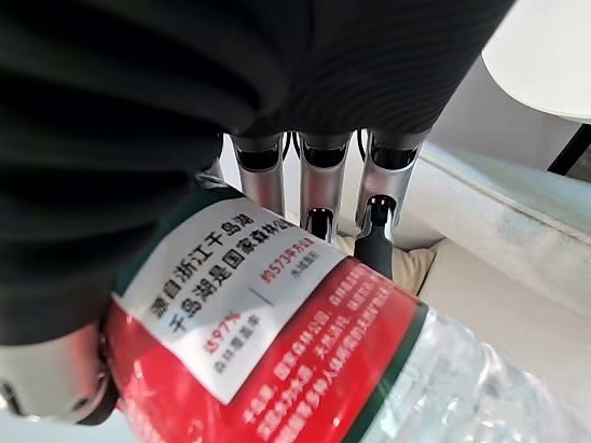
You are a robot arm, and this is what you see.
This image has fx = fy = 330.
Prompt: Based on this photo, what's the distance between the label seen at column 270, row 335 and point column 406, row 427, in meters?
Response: about 0.034 m

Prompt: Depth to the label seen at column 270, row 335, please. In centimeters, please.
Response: about 6.8 cm

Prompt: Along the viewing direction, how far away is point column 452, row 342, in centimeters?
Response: about 7.7 cm

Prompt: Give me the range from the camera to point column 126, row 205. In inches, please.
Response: about 2.2 in

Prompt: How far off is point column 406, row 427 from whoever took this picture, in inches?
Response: about 2.6 in

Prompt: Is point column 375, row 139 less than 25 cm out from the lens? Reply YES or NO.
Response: YES

